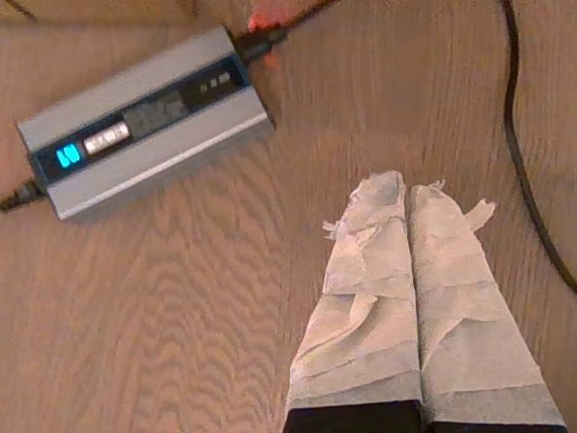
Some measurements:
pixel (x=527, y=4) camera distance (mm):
607
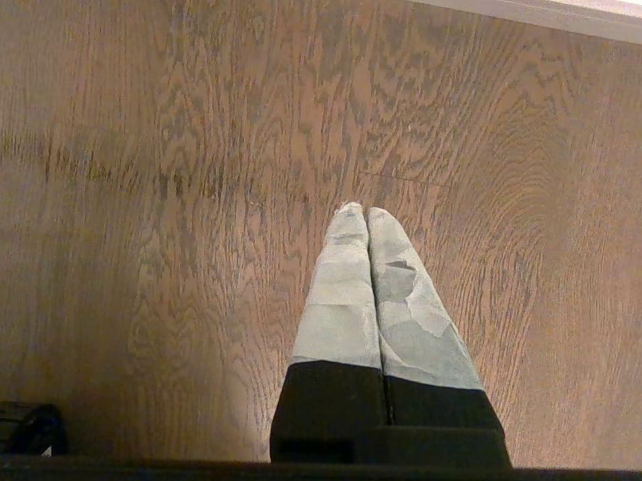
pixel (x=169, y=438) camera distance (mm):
572
